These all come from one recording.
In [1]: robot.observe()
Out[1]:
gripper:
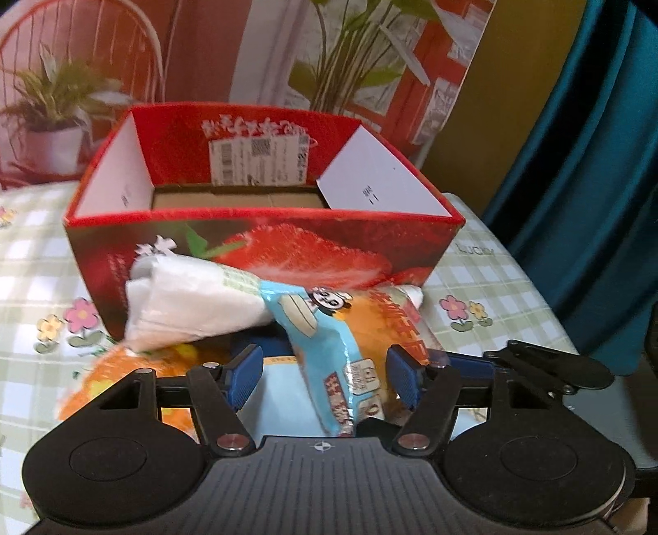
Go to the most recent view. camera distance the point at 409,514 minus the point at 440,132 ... -468 mm.
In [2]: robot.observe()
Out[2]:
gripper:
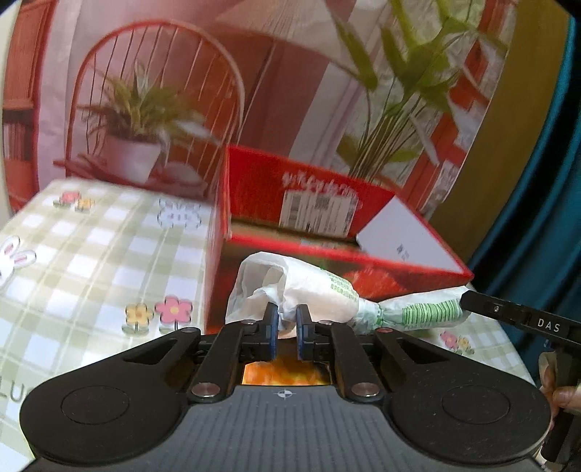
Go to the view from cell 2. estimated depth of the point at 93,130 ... 423 mm.
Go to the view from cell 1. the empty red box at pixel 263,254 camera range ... 181 mm.
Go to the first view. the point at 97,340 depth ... 198 mm.
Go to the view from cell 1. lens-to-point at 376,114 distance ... 475 mm.
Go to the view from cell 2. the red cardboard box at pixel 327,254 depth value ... 206 mm.
